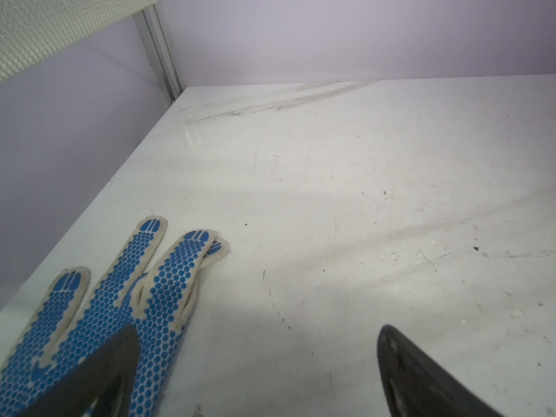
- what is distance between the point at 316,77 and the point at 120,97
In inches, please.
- 12.1 in or so.
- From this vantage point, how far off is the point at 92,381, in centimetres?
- It's roughly 6.4 cm from the lens.
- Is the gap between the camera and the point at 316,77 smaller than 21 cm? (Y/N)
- N
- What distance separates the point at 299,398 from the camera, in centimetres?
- Close to 13.2 cm.
